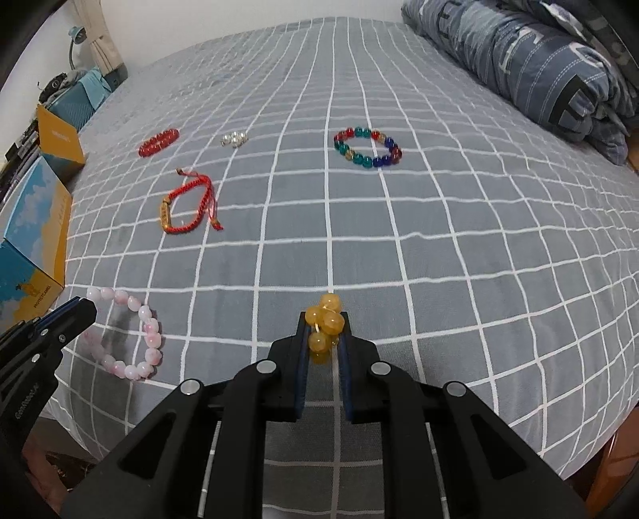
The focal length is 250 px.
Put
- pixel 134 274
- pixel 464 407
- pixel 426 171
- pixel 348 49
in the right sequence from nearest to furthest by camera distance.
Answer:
pixel 464 407 < pixel 134 274 < pixel 426 171 < pixel 348 49

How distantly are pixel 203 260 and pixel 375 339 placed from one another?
5.32 inches

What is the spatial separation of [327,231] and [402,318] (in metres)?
0.08

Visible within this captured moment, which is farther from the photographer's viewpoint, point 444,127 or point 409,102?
point 409,102

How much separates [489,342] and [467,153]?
19.9cm

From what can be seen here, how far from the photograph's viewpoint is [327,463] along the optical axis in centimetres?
9.9

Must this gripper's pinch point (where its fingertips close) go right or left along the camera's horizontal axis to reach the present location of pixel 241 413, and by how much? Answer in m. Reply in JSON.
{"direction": "left", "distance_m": 0.023}

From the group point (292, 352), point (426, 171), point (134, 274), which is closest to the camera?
point (292, 352)

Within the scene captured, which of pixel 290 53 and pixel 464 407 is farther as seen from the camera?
pixel 290 53

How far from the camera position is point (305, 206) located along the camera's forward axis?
0.19 m

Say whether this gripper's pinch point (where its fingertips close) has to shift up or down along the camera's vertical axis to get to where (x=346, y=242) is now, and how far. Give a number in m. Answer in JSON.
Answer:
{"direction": "up", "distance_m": 0.049}

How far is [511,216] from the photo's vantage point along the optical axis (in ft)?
0.57

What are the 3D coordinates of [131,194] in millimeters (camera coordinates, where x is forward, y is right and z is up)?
(224, -238, 80)

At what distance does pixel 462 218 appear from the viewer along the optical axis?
0.586 feet

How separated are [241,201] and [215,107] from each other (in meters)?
0.29

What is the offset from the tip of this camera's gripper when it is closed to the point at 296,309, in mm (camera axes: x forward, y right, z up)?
(22, -19, 6)

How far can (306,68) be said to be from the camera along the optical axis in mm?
434

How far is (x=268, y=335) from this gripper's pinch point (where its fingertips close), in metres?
0.04

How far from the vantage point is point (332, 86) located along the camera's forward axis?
1.147 ft

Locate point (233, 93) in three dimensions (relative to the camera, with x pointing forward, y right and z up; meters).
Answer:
(0.374, -0.180, 0.324)

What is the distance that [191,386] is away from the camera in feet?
0.20

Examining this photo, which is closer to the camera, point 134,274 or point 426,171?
point 134,274

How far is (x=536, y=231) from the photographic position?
0.537ft

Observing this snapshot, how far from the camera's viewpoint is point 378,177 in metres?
0.21

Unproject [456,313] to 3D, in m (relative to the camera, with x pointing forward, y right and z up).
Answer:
(0.142, 0.085, -0.035)

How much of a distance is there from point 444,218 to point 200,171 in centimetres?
24.0

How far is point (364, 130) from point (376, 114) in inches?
2.33
